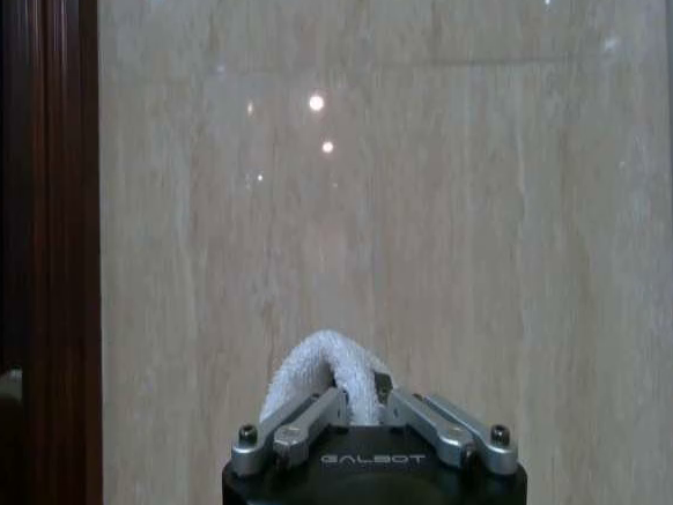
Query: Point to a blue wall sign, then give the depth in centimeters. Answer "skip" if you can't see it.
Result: skip
